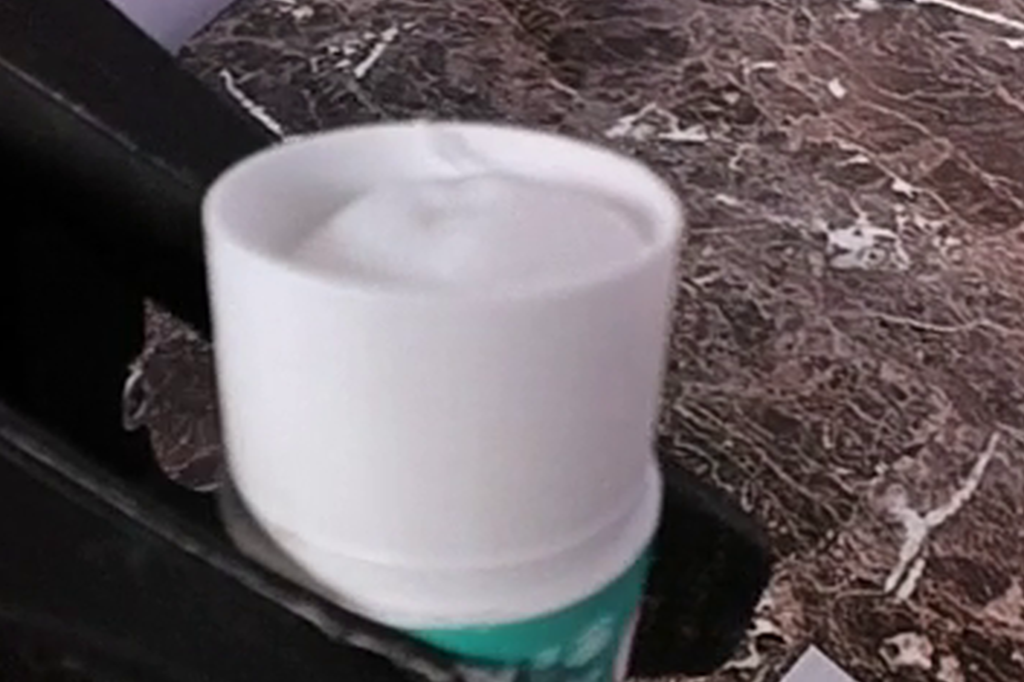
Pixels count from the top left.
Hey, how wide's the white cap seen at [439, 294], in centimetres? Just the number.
2.2
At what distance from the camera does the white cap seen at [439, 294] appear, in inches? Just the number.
1.7
